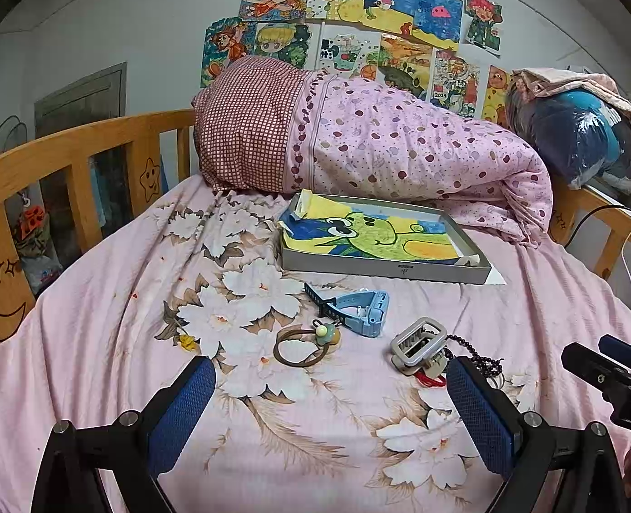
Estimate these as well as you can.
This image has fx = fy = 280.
Input: How far away does point (277, 251) sit from the point where this was shot? Roughly is fine.
Output: Approx. 17 inches.
Input: Which one is closer to the lens, point (180, 405) or point (222, 181), in this image?
Output: Point (180, 405).
Input: Any idea how far point (222, 181) is from point (277, 251)? Roughly is fine.
Output: Approx. 13 inches.
Input: Which is nearer to the camera, would you say: point (89, 277) or point (464, 157)?
Output: Point (89, 277).
Input: Any idea how far point (464, 157) is from point (540, 207)? Roughly is fine.
Output: Approx. 10 inches.
